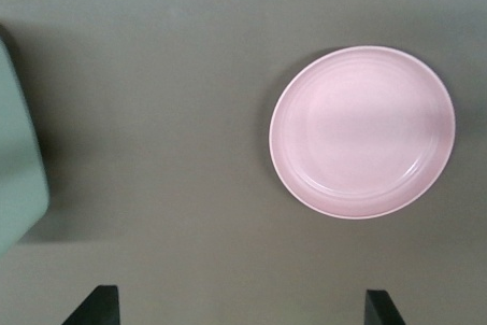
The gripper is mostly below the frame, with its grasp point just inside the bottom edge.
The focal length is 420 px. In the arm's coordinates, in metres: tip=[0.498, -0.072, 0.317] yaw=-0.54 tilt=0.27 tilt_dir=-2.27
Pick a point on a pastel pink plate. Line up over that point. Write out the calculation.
Pastel pink plate: pixel (362, 125)
Where the gripper would land: (271, 108)
Error right in the image ≈ 0.102 m
Error up in the image ≈ -0.020 m
Image right, in the arm's axes = (cos(yaw), sin(yaw)) = (cos(-0.54), sin(-0.54)) = (0.858, -0.514)
Image up, in the arm's axes = (-sin(yaw), cos(yaw)) = (0.514, 0.858)
Move = error right × image right + error up × image up = 0.102 × (0.858, -0.514) + (-0.020) × (0.514, 0.858) = (0.077, -0.070) m
Goal = tip + move = (0.498, -0.072) + (0.077, -0.070) = (0.575, -0.142) m
Distance to move = √(0.077² + (-0.070)²) = 0.104 m
Lined up before the move (within 0.02 m)? 0.104 ≥ 0.02, so no
